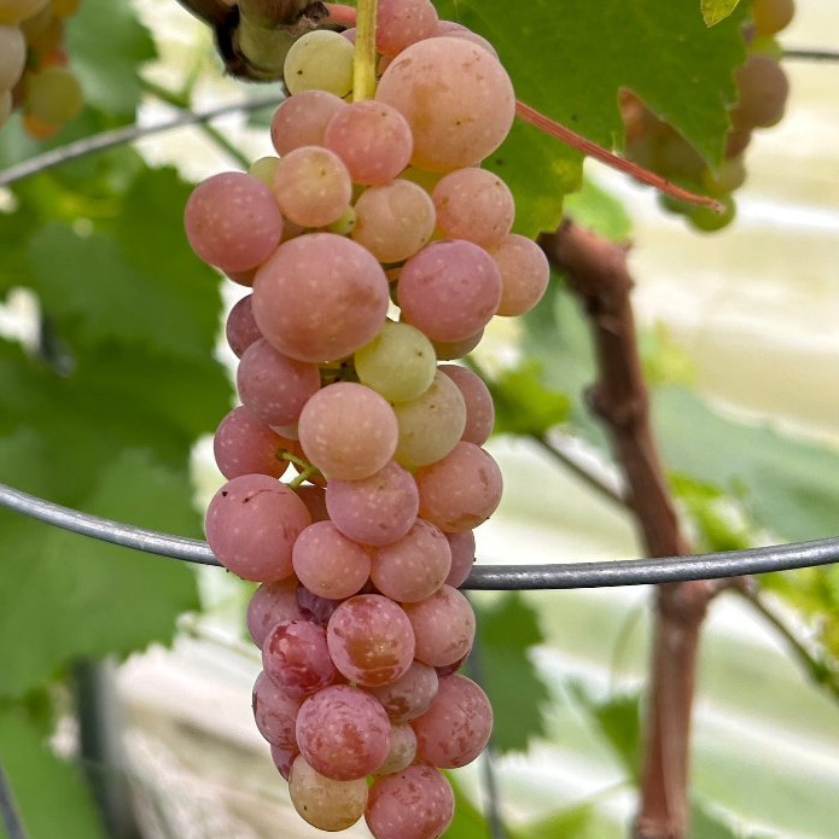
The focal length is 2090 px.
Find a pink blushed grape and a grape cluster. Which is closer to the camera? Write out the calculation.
Pink blushed grape: pixel (256, 526), depth ≈ 23.5 cm
Grape cluster: pixel (744, 112), depth ≈ 36.3 cm
Depths: 23.5 < 36.3
Closer: pink blushed grape
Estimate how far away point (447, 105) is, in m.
0.237
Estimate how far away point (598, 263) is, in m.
0.396
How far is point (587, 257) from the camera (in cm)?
39.5
